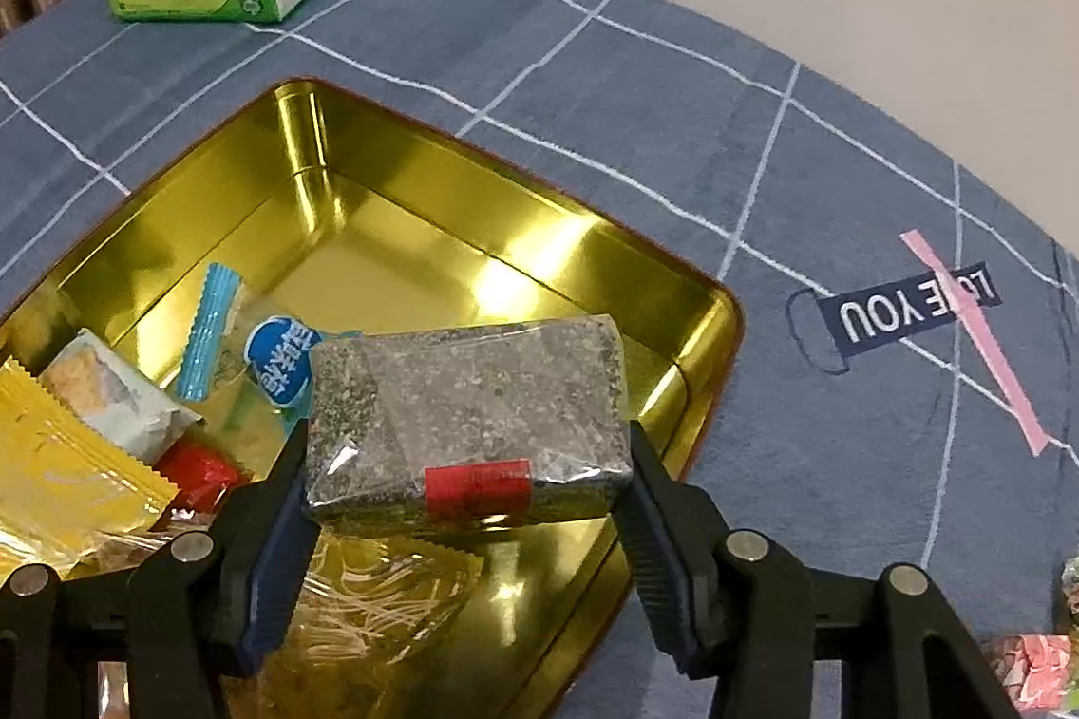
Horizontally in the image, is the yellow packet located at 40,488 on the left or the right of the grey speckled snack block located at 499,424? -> Left.
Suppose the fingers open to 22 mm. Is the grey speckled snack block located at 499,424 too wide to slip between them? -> Yes.
